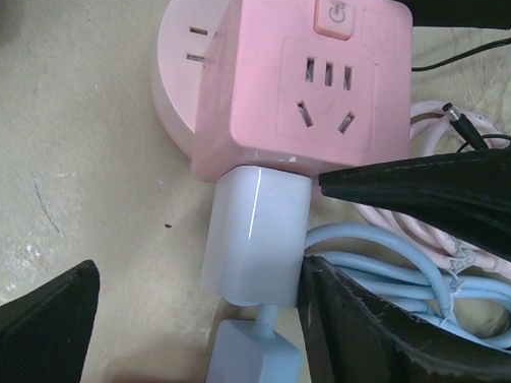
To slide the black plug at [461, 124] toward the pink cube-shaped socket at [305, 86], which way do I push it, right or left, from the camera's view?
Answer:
Left.
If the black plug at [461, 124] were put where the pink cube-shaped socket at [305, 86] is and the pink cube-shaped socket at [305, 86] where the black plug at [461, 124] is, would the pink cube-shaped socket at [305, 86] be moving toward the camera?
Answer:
No.
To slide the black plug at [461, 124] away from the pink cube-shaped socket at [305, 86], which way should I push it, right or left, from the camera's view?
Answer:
Right.
